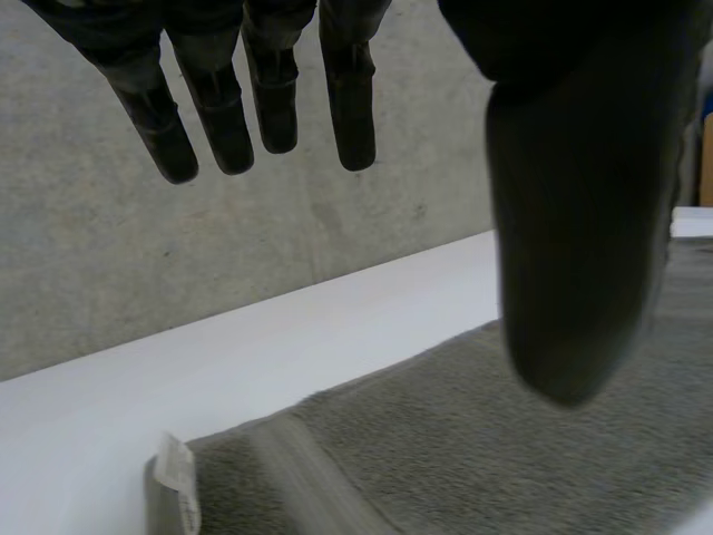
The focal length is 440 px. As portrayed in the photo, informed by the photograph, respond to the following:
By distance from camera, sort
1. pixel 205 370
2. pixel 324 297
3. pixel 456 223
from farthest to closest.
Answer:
pixel 456 223 > pixel 324 297 > pixel 205 370

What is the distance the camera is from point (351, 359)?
0.434m

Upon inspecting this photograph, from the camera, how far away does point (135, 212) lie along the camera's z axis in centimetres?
55.0

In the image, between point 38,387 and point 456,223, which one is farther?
point 456,223

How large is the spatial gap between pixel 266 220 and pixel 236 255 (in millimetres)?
67

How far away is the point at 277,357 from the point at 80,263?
11.01 inches

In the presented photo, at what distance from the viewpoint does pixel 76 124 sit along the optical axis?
50.5 centimetres

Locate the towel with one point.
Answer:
[468,445]

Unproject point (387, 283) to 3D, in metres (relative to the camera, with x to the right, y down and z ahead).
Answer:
(0.043, 0.018, 0.644)

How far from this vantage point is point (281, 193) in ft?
2.105

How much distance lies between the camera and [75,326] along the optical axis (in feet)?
1.758

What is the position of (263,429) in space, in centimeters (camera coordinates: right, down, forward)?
(-7.3, 12.3, 33.9)

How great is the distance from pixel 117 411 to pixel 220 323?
7.73 inches

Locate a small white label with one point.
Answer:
(177, 479)

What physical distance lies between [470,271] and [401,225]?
0.549 feet

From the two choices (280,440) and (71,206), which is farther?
(71,206)

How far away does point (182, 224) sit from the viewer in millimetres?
580

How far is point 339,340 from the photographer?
1.583 ft

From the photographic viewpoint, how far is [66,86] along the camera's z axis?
0.495m
